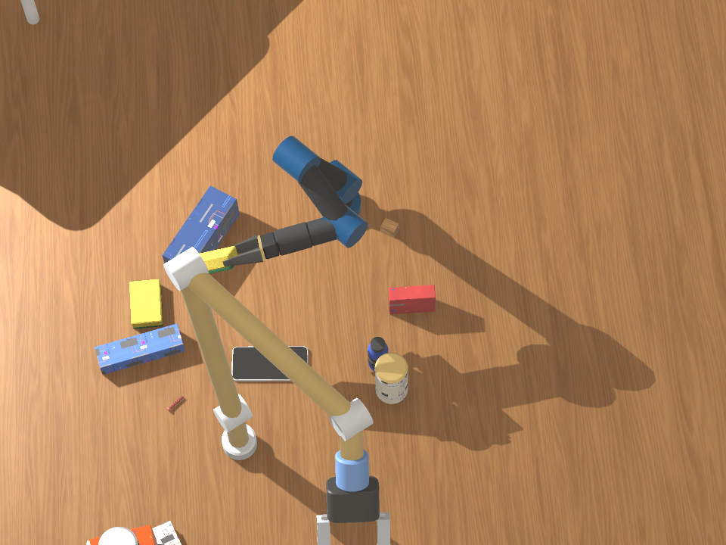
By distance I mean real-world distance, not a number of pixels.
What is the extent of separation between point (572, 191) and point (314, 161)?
674mm

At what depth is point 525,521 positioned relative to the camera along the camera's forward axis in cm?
381.3

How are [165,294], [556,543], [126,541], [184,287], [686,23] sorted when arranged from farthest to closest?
[686,23] → [165,294] → [556,543] → [126,541] → [184,287]

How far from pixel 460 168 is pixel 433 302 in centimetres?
34.8

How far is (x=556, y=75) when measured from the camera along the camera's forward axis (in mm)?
4248

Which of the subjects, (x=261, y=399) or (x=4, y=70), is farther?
(x=4, y=70)

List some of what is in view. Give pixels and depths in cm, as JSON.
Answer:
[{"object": "box", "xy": [139, 349], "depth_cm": 394.6}, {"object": "sponge", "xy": [146, 303], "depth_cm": 400.0}]

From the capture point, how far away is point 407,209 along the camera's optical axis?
13.497 feet

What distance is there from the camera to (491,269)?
4049mm

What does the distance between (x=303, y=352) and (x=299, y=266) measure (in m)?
0.202

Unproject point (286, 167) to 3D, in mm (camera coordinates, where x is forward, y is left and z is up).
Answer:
(3730, 149, 203)

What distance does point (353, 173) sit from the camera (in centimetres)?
400.0

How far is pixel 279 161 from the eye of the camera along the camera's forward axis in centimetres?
373.4

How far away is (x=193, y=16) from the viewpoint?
14.213 ft

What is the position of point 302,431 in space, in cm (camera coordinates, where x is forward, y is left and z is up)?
(390.3, 12.2, -32.2)

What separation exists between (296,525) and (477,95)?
1054 millimetres

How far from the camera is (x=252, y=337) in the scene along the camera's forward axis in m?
3.276

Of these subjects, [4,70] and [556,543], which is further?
[4,70]
